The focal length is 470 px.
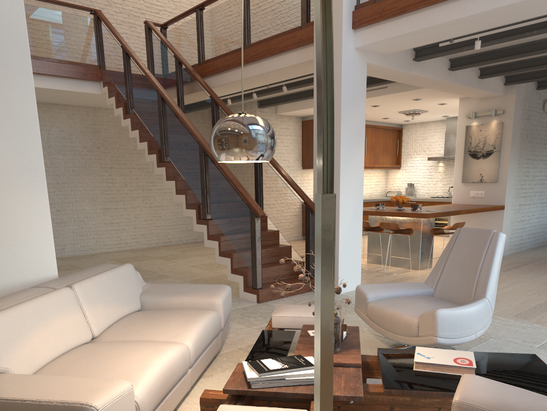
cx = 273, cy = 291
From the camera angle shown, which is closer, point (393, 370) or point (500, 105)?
point (393, 370)

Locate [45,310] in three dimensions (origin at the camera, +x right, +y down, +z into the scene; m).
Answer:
(-1.35, 0.10, 2.75)

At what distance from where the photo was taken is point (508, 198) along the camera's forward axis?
8242 mm

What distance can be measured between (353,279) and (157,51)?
212 inches

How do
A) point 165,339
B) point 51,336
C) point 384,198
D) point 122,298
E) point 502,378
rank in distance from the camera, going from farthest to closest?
point 384,198 → point 122,298 → point 165,339 → point 51,336 → point 502,378

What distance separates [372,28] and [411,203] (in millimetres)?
7300

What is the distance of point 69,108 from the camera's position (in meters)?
8.84

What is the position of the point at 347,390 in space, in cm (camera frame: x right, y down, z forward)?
(37, 49, 231)

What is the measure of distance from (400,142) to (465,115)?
13.6ft

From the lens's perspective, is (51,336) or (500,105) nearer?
(51,336)

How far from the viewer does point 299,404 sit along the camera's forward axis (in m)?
2.55

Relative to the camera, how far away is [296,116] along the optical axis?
10550 mm

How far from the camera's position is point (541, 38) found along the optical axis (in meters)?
5.69

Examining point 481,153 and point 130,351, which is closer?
point 130,351

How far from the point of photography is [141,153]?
9914mm

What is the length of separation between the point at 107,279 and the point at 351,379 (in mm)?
2023

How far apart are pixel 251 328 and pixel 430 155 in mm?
9390

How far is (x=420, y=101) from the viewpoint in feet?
29.0

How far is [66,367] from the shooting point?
8.47ft

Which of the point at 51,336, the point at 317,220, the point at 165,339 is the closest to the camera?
the point at 317,220

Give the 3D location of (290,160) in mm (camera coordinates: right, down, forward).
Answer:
(384, -3002, 10640)

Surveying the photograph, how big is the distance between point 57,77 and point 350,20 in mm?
4799

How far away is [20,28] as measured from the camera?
3.18 metres
